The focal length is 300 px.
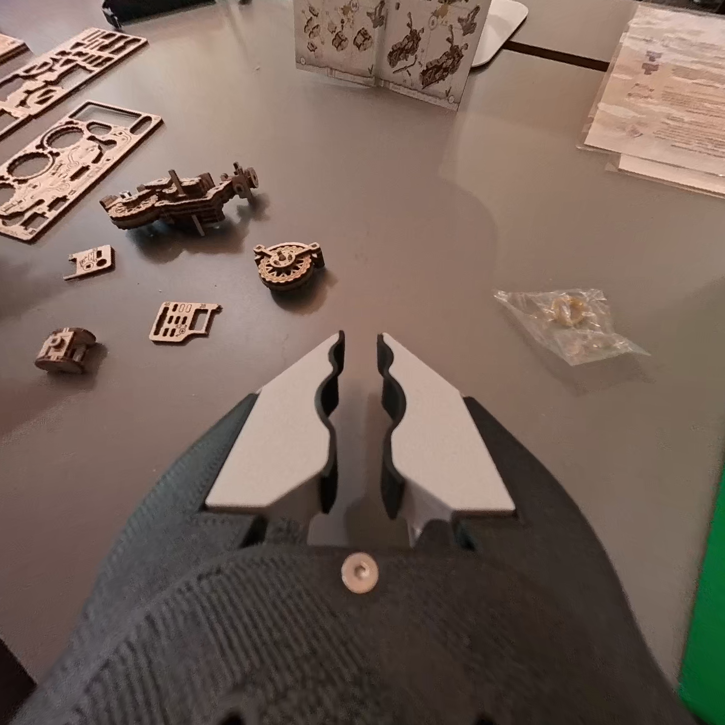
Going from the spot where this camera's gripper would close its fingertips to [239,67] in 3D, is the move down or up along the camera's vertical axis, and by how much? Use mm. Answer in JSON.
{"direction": "up", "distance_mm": 303}

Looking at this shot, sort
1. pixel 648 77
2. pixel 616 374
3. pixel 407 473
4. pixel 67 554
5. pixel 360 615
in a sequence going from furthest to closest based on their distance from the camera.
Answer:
pixel 648 77 → pixel 616 374 → pixel 67 554 → pixel 407 473 → pixel 360 615

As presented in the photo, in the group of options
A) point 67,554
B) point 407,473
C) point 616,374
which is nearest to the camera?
point 407,473

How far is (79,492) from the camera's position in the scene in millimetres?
153

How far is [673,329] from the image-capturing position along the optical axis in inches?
7.06

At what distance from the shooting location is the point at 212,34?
36.1 cm

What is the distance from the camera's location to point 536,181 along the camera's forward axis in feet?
0.777

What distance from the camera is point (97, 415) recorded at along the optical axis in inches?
6.69

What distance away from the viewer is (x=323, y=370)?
4.15 inches

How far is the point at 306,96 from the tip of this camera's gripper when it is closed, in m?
0.292

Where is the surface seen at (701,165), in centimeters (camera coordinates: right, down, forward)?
(26.3, -15.3, 23.5)

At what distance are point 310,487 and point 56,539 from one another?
0.164 m

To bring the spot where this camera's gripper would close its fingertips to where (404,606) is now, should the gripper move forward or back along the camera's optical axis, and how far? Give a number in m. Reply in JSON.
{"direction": "back", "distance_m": 0.107}

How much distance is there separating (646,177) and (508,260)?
14.2cm

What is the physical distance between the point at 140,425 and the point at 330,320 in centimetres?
12.1

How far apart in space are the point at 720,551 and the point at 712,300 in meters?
0.146

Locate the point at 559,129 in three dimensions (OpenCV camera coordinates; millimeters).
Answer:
(171, -202, 263)

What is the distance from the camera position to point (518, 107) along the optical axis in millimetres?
279

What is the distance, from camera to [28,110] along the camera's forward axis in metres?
0.297

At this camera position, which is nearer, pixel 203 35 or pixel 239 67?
pixel 239 67

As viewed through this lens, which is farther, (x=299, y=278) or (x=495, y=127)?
(x=495, y=127)

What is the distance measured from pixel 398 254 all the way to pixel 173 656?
212 millimetres

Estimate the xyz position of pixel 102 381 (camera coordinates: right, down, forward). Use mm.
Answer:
(-152, 11, 178)

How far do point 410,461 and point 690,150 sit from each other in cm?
35.9

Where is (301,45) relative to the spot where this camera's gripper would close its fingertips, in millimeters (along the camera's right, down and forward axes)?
(-58, -291, 140)

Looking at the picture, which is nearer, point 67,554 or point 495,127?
point 67,554

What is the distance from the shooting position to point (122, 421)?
0.168 meters
